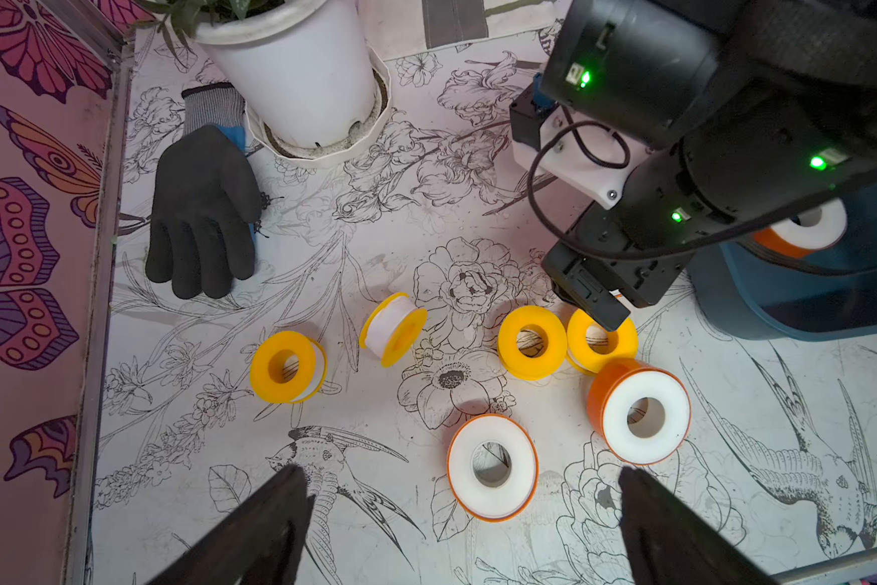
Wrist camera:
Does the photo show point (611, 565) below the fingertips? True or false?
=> True.
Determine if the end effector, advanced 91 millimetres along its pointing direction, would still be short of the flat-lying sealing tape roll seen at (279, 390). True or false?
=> True
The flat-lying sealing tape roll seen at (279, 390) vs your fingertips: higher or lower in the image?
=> In the image, the flat-lying sealing tape roll seen at (279, 390) appears higher than the fingertips.
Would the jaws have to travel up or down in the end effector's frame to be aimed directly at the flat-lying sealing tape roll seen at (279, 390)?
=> In the gripper frame, the vertical direction toward the flat-lying sealing tape roll seen at (279, 390) is down.
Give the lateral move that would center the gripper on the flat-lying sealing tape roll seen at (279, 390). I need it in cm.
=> Roughly 15.9 centimetres to the left for the flat-lying sealing tape roll seen at (279, 390).
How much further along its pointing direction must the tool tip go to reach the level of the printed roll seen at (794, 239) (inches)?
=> That'd be 8.7 inches.
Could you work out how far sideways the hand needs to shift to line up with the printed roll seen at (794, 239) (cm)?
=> I'd say 28.8 centimetres to the right.
